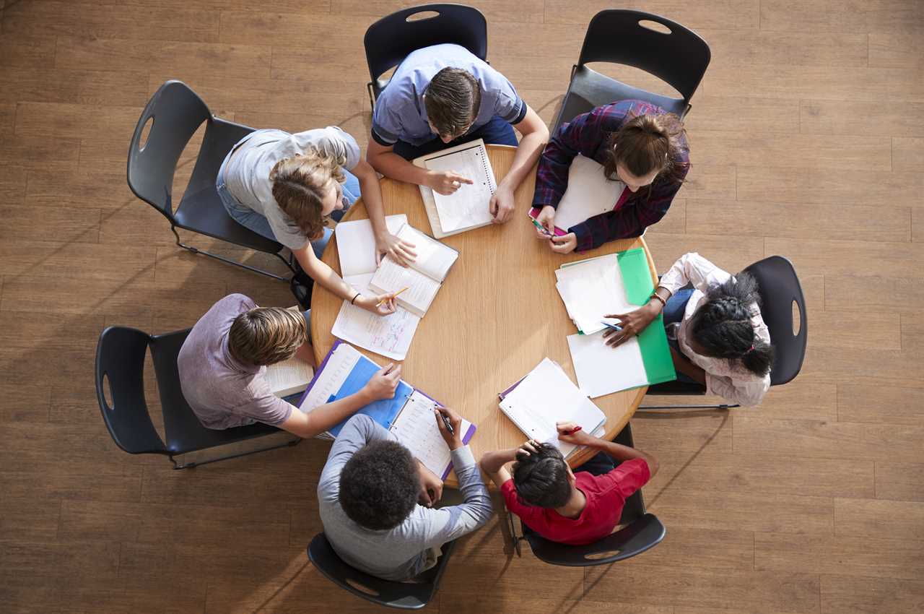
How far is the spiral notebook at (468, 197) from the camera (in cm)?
222.1
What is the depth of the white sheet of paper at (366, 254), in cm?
219.7
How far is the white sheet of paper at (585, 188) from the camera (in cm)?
222.7
